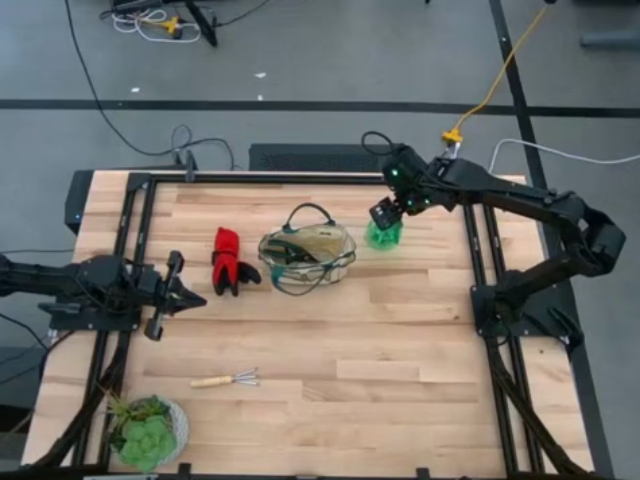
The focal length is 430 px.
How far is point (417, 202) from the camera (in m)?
0.859
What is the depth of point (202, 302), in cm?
86.4
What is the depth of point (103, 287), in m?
0.798
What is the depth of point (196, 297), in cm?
86.5
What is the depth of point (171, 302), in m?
0.844
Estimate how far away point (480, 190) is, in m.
0.730
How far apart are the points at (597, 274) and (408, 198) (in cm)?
34.9
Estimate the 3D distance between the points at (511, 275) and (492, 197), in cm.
26.2
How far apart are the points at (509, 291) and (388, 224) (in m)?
0.287
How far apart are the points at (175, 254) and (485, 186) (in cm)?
60.0
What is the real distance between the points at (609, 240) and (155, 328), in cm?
79.2
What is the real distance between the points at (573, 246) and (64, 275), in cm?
92.7
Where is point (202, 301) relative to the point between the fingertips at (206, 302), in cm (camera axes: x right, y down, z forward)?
-0.9, -0.2, 0.4
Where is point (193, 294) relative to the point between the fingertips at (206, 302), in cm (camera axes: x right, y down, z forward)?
-2.6, -1.7, -0.4
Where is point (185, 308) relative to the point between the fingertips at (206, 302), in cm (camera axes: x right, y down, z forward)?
-4.5, 1.2, 0.5
